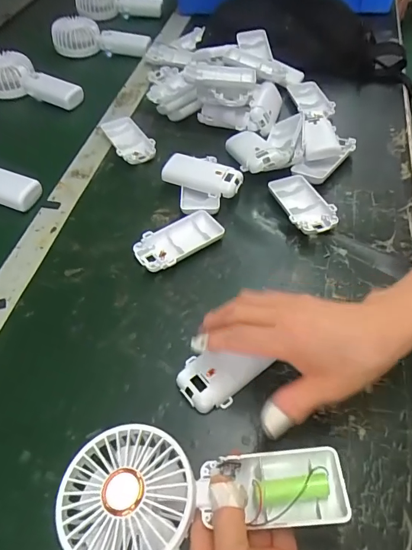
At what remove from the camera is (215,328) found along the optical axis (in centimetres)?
30.2

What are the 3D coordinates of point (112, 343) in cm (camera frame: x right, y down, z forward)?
(-8.6, 6.3, 37.1)

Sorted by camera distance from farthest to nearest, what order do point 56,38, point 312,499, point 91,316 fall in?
point 56,38 → point 91,316 → point 312,499

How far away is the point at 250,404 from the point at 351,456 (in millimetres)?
84

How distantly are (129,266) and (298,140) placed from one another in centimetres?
26.4

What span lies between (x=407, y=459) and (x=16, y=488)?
293 mm

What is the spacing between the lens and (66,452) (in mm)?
314

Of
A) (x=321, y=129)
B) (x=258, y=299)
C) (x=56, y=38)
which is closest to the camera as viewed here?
(x=258, y=299)

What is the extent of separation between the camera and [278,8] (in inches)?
24.81

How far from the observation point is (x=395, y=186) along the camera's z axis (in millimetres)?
483

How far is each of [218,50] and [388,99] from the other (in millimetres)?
278

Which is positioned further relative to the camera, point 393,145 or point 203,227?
point 393,145

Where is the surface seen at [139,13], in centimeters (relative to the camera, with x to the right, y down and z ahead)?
(-15.2, -60.1, 92.2)

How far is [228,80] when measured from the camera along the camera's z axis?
0.536 m

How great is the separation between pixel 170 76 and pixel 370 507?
654 millimetres

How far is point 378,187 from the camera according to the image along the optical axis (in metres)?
0.484

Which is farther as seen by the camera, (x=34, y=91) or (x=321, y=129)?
(x=34, y=91)

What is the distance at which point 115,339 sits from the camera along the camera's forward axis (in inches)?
14.67

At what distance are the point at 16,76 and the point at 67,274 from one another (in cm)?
45.2

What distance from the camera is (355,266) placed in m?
0.412

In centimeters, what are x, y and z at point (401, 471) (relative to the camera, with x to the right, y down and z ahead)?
(14.3, 14.4, 29.5)

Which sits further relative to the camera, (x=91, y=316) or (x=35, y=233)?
(x=35, y=233)

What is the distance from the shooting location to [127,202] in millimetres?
491
